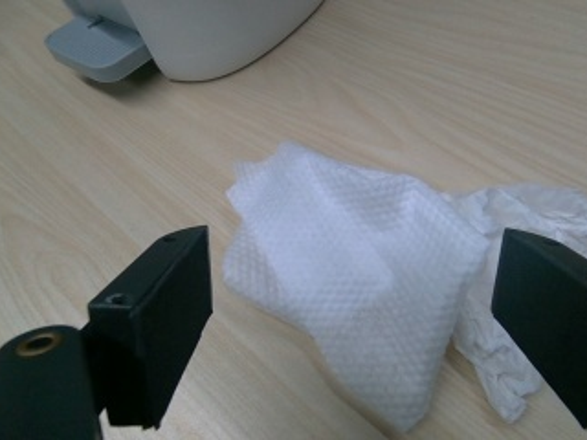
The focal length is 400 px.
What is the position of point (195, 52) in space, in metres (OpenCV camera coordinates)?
(-0.059, -0.102, 0.244)

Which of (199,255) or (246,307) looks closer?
(199,255)

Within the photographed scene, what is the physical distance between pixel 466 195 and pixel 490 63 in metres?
0.117

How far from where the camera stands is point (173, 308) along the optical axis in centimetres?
7.7

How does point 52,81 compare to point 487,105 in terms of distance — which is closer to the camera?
point 487,105

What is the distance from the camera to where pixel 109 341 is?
0.214 ft

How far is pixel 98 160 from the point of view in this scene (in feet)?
0.786

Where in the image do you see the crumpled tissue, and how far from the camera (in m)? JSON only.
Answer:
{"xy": [356, 294], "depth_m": 0.161}

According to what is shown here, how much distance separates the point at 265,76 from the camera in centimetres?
26.3

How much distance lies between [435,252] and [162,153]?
164mm

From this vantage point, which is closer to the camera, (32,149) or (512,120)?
(512,120)

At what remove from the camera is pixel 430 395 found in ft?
0.461

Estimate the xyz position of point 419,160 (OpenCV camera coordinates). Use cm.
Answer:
(6.7, -3.2, 21.0)

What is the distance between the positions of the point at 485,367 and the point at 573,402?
0.284 ft

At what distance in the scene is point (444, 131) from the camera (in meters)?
0.219

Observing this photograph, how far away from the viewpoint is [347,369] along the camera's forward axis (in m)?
0.152

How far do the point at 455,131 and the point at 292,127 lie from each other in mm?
93

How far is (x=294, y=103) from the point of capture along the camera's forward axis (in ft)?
0.805
